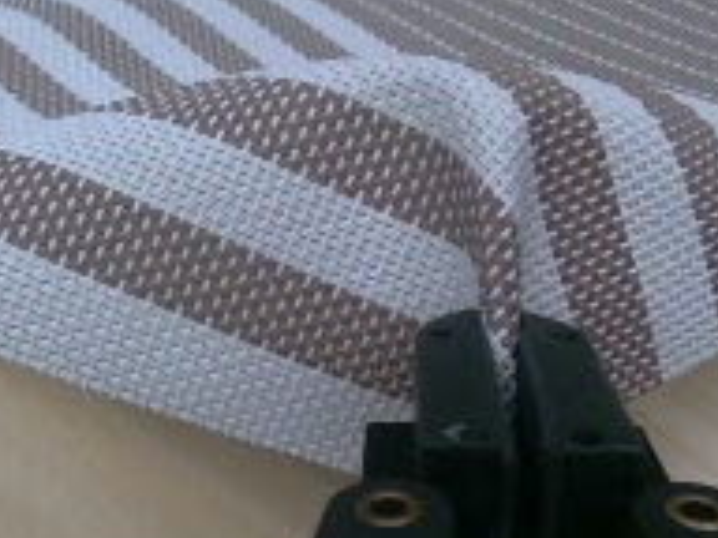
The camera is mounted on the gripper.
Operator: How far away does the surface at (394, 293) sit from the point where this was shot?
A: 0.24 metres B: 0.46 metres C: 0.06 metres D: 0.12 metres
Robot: D
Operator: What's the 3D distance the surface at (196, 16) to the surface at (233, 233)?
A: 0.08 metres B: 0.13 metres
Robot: B
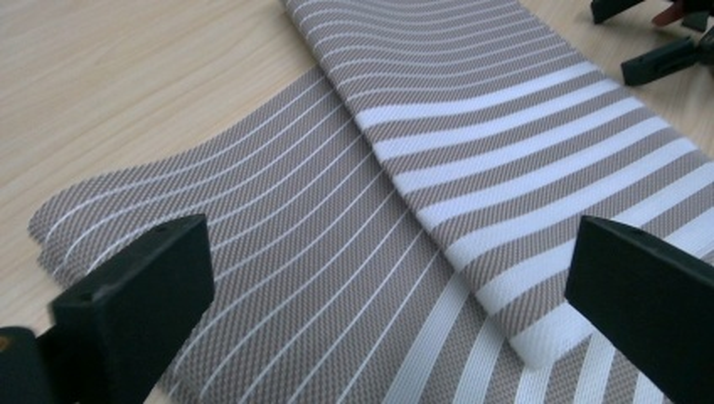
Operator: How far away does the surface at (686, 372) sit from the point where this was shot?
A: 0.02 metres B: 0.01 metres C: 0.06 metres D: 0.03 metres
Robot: C
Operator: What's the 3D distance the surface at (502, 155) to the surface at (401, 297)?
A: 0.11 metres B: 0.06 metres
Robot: A
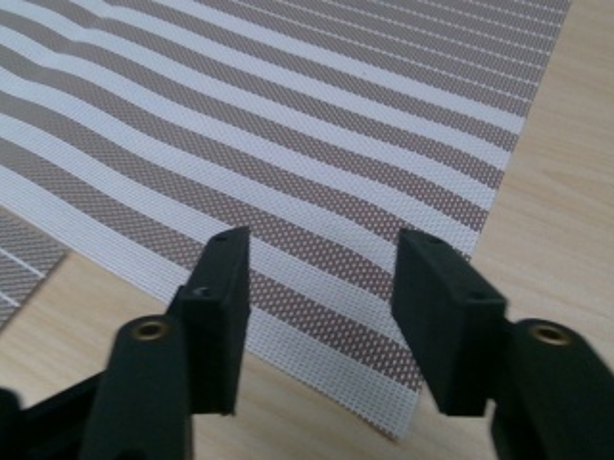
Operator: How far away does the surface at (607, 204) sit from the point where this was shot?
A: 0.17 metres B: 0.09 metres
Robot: A
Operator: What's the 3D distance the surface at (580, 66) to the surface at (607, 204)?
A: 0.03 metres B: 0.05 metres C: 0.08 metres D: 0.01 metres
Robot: C
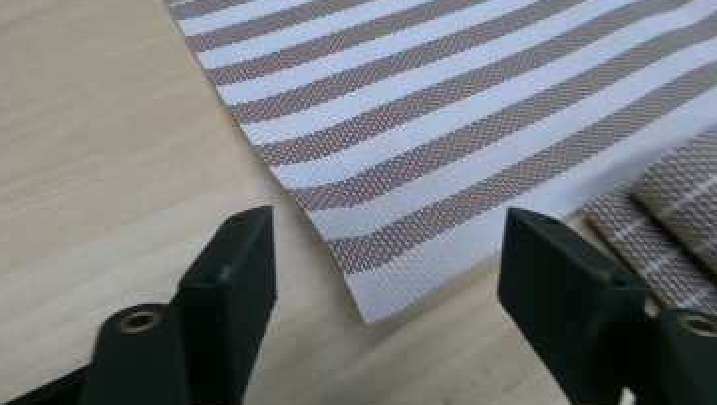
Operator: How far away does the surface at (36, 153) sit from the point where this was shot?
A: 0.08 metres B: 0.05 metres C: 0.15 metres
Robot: C
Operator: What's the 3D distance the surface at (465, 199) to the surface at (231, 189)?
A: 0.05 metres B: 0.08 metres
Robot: B
